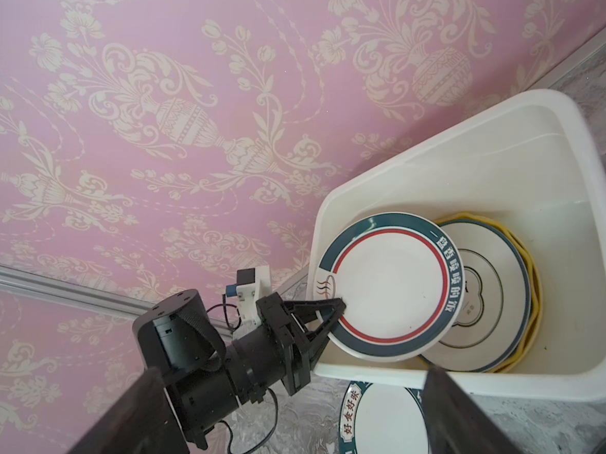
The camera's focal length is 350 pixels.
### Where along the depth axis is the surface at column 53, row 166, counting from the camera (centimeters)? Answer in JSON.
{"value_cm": 57.4}

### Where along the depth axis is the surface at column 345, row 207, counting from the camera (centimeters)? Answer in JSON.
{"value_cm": 51.1}

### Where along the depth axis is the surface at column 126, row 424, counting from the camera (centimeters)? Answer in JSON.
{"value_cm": 7.8}

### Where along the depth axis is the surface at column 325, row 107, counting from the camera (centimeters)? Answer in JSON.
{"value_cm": 52.1}

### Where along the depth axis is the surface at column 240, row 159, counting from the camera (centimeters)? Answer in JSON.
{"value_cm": 59.0}

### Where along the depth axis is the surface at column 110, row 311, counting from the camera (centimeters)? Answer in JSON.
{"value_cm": 91.0}

